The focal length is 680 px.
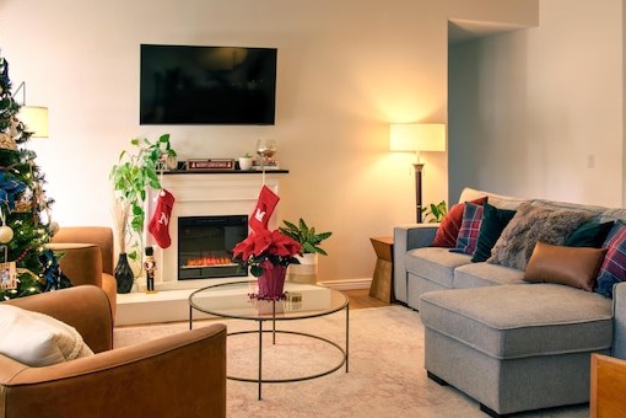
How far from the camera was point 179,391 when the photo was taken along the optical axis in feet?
6.10

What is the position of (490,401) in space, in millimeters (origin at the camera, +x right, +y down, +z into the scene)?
(791, 856, 3047)

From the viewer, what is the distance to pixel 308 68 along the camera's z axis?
19.2ft

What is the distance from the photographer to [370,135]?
6077mm

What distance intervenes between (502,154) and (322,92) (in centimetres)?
220

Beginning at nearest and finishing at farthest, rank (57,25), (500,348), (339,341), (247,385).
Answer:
1. (500,348)
2. (247,385)
3. (339,341)
4. (57,25)

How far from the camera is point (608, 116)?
5.76 meters

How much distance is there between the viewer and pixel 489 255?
4538mm

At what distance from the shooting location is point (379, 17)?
6.02m

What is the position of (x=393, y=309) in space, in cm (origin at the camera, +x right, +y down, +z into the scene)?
(62, 76, 522)

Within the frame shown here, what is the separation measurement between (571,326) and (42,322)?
88.5 inches

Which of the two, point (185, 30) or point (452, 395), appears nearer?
point (452, 395)

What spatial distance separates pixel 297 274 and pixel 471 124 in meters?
3.02

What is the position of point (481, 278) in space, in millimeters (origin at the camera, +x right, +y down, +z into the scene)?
(1021, 419, 4121)

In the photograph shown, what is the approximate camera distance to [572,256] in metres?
3.63

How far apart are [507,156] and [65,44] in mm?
4305

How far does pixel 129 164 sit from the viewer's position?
5.19 meters

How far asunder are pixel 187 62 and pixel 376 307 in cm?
243

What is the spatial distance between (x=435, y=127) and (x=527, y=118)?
1.37 m

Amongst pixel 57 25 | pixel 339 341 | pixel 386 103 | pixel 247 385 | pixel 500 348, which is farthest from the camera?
pixel 386 103

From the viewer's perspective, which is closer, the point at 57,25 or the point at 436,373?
the point at 436,373

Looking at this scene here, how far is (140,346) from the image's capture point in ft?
6.03

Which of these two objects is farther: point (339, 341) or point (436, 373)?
point (339, 341)
